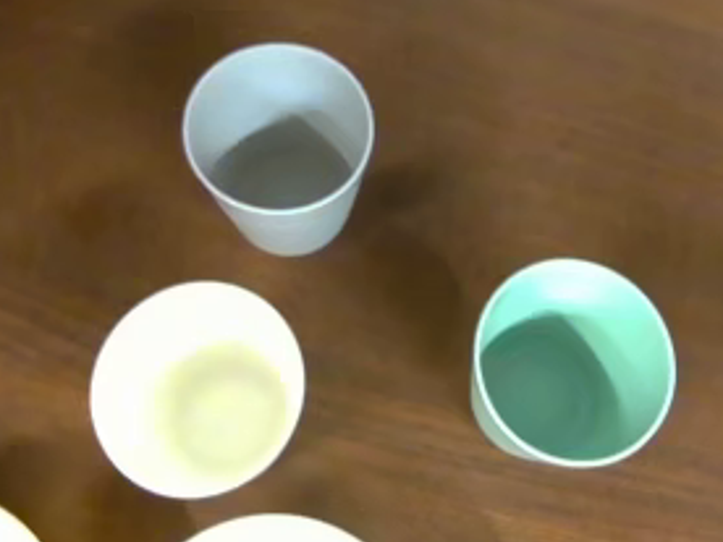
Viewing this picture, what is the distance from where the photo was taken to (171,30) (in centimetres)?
46.1

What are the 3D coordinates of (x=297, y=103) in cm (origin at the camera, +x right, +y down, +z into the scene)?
(-2.9, -7.6, 38.9)

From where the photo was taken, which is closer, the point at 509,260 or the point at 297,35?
the point at 509,260

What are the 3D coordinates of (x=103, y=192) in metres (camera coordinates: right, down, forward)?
(-0.128, -0.039, 0.430)

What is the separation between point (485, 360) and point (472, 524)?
7.4 centimetres

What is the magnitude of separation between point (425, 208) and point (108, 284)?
0.519 ft

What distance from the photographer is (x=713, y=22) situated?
463mm

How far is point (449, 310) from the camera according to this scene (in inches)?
16.12

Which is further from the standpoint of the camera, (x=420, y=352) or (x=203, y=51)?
(x=203, y=51)

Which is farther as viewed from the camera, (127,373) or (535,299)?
(535,299)

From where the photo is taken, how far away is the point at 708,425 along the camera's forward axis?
391 millimetres

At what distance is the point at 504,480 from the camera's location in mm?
384

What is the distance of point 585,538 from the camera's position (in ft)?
1.233

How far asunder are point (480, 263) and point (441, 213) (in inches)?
1.27

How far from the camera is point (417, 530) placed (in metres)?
0.378

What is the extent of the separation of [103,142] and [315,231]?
13.5 centimetres

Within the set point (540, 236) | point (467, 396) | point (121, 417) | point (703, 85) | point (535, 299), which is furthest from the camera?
point (703, 85)

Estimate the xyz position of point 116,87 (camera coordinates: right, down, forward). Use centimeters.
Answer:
(-12.7, -9.6, 44.9)

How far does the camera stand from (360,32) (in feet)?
1.510

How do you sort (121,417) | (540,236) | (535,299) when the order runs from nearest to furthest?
(121,417) → (535,299) → (540,236)

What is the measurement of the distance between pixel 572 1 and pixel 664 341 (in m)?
0.233

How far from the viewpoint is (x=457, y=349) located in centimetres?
40.4

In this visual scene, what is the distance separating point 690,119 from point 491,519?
0.234 metres
